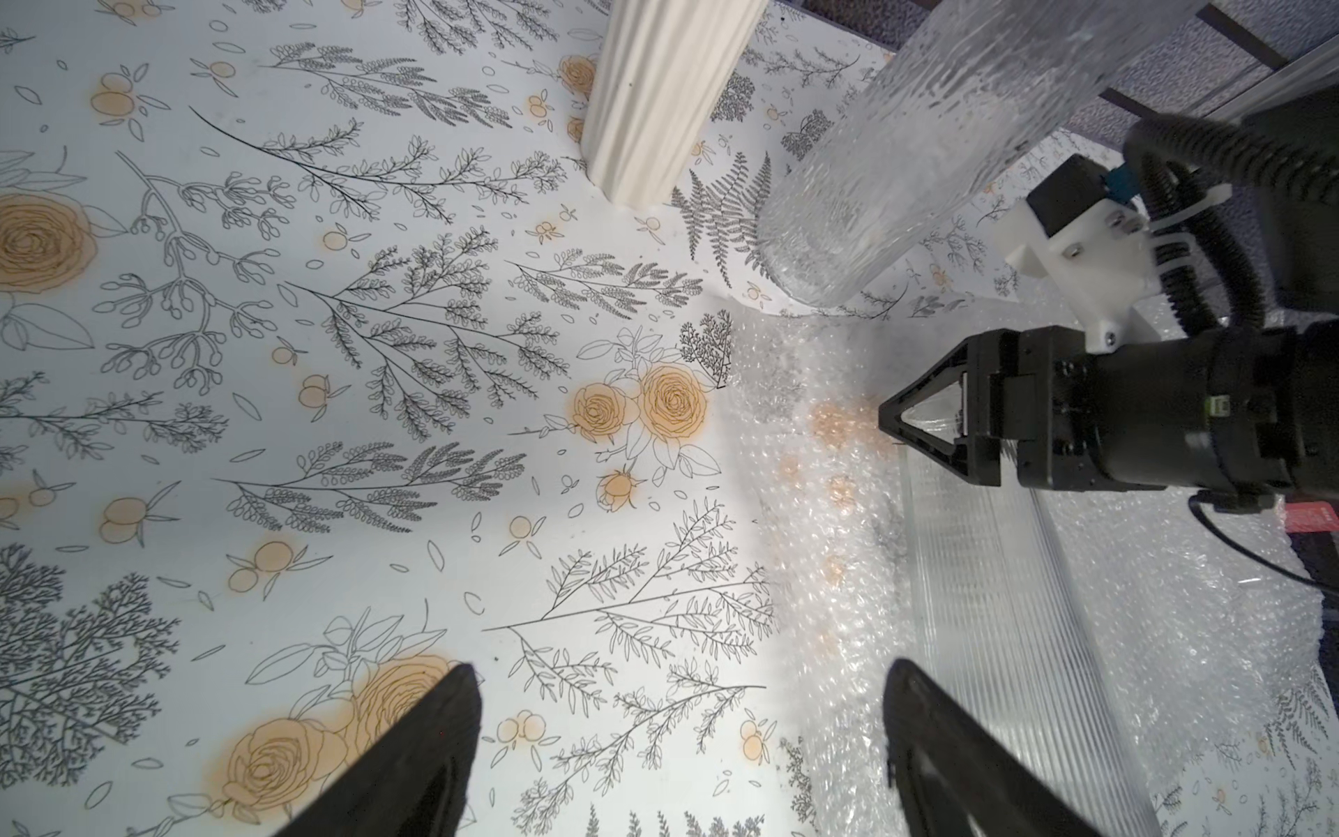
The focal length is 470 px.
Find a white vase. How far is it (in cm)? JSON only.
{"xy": [671, 50], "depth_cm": 18.8}
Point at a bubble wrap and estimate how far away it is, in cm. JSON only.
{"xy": [1206, 637], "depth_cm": 35.1}
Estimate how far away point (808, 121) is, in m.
0.357
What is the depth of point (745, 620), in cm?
24.1
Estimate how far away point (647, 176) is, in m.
0.253
